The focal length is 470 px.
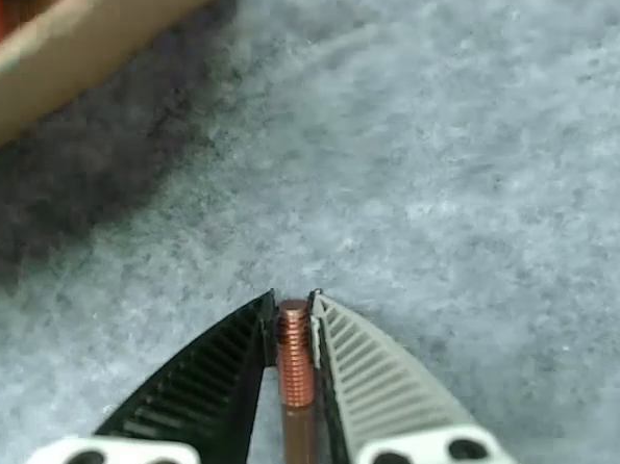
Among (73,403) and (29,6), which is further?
(73,403)

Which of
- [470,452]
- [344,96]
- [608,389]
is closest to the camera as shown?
[470,452]

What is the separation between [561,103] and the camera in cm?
10.2

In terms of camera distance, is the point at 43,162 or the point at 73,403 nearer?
the point at 43,162

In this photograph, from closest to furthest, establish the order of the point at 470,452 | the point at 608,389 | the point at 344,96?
the point at 470,452 < the point at 344,96 < the point at 608,389

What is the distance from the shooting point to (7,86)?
62 millimetres

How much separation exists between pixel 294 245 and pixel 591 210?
2.75 inches

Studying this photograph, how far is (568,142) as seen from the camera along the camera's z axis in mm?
105

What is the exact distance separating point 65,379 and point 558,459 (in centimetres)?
14.5

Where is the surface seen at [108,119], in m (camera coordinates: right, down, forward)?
(-0.045, -0.025, 0.106)

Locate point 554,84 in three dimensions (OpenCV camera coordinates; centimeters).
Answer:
(5.2, -3.1, 10.1)

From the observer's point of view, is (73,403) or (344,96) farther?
(73,403)

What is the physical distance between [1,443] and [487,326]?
0.487 ft

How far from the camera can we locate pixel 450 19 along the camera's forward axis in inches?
3.81

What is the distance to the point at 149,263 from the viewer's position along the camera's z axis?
0.390ft

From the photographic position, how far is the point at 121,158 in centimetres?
10.9

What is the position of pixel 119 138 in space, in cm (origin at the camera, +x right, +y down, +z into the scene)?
(-4.4, -2.1, 10.7)

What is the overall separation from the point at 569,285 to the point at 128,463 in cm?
10.6

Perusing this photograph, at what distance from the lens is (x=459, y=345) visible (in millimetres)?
125

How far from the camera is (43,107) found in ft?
0.300

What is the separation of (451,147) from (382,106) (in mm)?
18

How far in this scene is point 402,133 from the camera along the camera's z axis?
0.105 meters

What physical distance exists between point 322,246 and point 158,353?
0.182 ft
